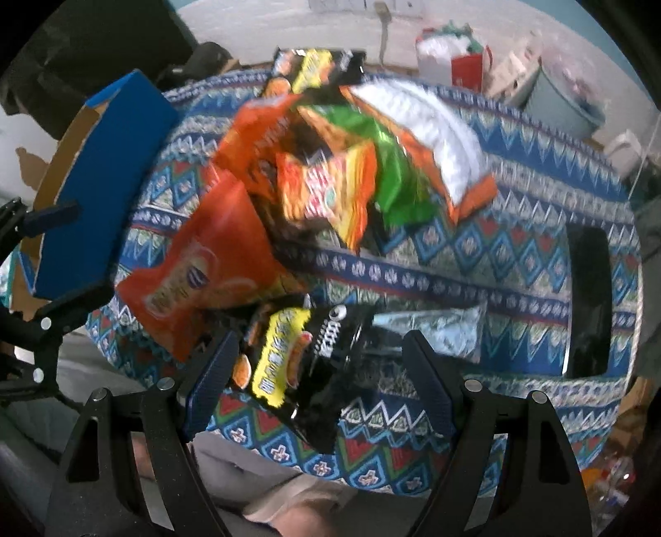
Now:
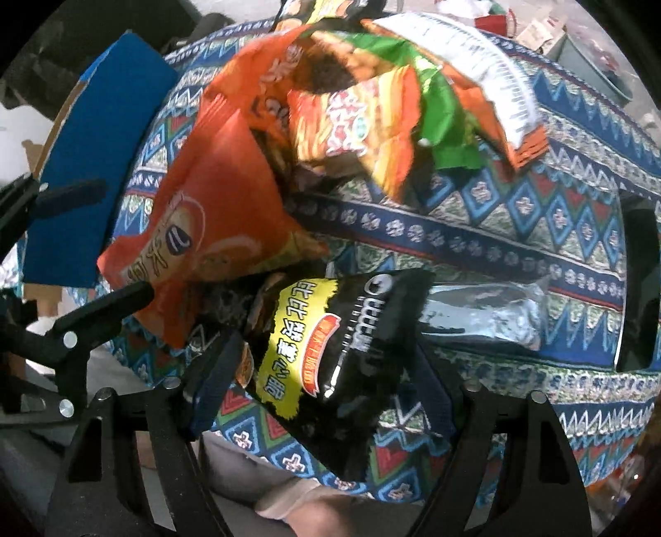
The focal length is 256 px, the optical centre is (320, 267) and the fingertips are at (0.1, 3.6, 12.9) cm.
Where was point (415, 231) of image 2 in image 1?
[374, 270]
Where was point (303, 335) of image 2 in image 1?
[287, 347]
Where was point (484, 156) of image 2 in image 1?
[435, 206]
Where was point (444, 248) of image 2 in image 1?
[397, 284]
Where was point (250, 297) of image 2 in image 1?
[245, 321]
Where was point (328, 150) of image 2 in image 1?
[306, 213]
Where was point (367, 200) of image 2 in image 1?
[337, 246]
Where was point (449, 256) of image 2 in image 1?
[401, 289]
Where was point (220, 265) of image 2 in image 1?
[224, 297]
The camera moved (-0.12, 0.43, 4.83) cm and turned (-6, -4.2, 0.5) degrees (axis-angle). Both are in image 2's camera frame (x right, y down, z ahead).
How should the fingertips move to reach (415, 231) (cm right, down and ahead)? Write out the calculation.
Same point in image 1: (374, 270)
Lens distortion: too large to triangulate
Estimated depth ≈ 15.4 cm
Right of the camera ≈ 6.1 cm
Down from the camera ≈ -2.3 cm
Offset = (right, down, depth) - fingertips = (6.1, -2.3, 15.4) - (0.1, 3.6, 12.9) = (6.0, -5.9, 2.5) cm
Would closing now pinch that exact spot? no
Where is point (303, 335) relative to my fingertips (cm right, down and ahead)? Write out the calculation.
Same point in image 1: (287, 347)
Lens distortion: too large to triangulate
Estimated depth ≈ 10.1 cm
Right of the camera = (x - centre x) * depth / focal length = (303 - 320) * 10.1 / 256 = -0.7 cm
Down from the camera = (y - centre y) * depth / focal length = (335 - 267) * 10.1 / 256 = 2.7 cm
Offset = (right, down, depth) - fingertips = (-0.7, 2.7, 10.1) - (0.1, 3.6, 12.9) = (-0.8, -0.9, -2.8) cm
Would closing now pinch that exact spot? maybe
